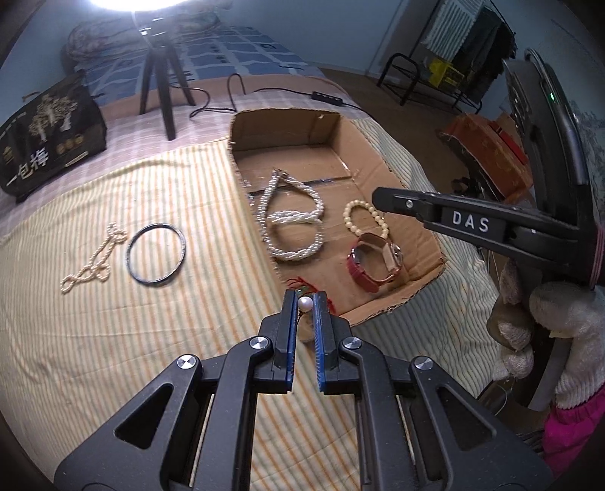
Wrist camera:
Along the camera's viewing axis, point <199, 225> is 23.4 centimetres out.
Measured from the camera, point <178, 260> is 20.9 centimetres away.
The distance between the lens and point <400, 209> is 15.2 centimetres.
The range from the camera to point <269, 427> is 15.3 centimetres.
